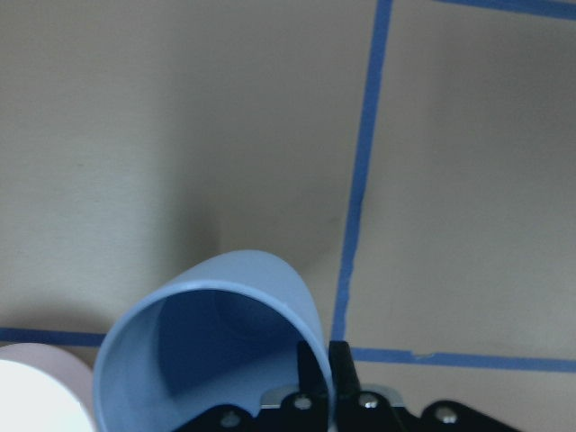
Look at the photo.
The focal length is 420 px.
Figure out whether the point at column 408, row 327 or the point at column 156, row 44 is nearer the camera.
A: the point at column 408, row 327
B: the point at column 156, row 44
B
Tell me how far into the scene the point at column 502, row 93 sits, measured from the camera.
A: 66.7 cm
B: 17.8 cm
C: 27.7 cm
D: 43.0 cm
C
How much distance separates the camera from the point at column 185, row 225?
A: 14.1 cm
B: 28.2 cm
B
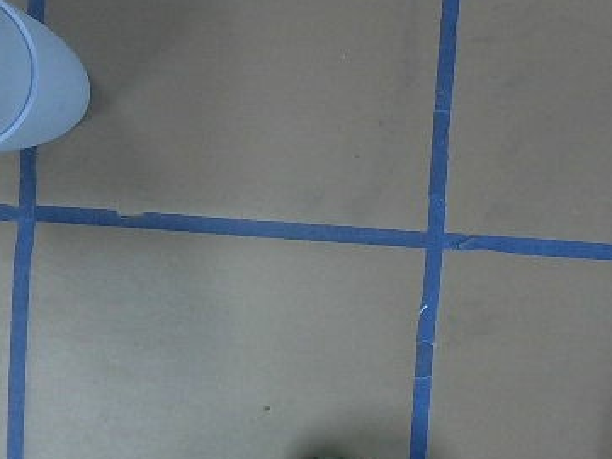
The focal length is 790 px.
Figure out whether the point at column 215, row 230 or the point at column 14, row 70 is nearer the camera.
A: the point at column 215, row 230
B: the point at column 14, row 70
B
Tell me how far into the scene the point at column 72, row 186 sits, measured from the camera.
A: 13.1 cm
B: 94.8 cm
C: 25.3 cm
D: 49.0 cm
D
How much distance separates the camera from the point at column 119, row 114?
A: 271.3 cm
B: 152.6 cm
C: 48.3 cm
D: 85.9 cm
C
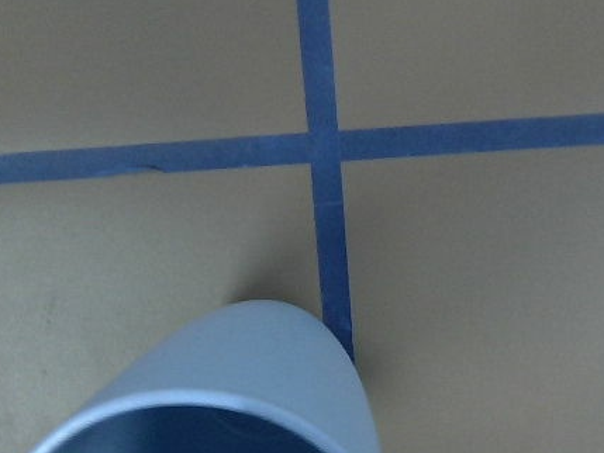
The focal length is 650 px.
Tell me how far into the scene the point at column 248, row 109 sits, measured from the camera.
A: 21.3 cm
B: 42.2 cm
A
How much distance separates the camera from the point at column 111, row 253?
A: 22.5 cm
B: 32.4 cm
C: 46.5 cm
A
